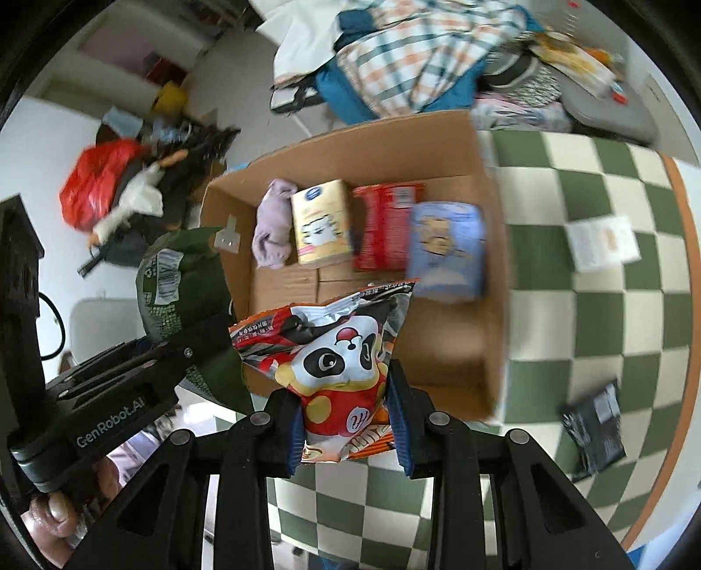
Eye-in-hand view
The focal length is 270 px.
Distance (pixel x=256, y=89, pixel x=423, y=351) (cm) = 227.1
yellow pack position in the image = x=322, y=224
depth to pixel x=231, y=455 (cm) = 6.1
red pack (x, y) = x=386, y=228
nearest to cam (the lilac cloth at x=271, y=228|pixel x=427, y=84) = lilac cloth at x=271, y=228
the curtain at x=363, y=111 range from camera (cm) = No curtain visible.
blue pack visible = Yep.
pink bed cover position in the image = Pink bed cover not visible.
